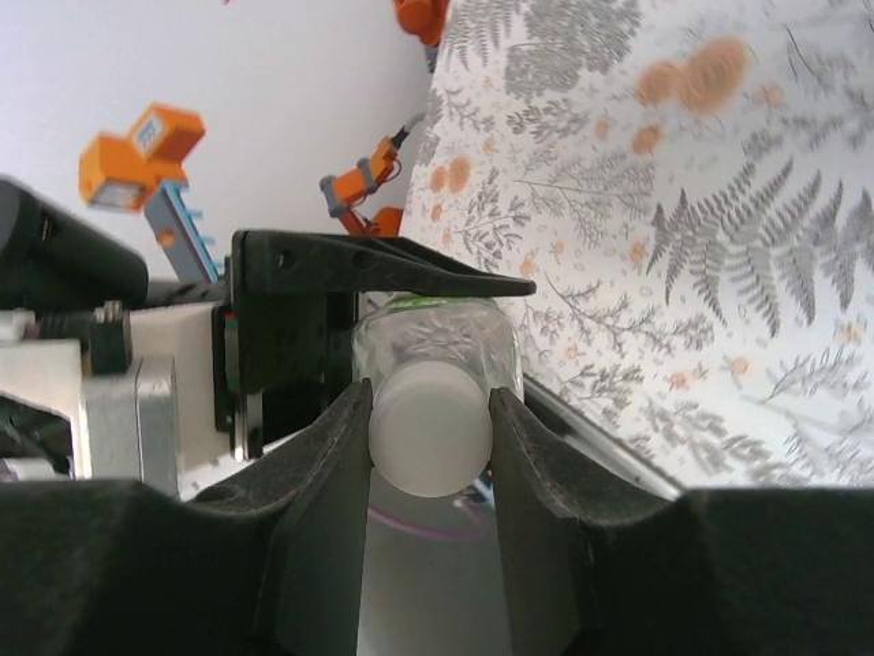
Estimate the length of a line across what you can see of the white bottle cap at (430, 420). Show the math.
Actual size ~ 3.5 cm
Endpoints: (430, 361), (430, 496)
Apparent size = 496 - 361 = 135 px
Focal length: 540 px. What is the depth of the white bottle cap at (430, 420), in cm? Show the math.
Depth = focal length * actual size / apparent size = 540 * 3.5 / 135 = 14.0 cm
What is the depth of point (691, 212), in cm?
35.5
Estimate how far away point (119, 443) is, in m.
0.146
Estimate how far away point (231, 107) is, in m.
0.595
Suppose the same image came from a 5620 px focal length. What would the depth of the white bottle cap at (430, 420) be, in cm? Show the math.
Depth = focal length * actual size / apparent size = 5620 * 3.5 / 135 = 145.7 cm
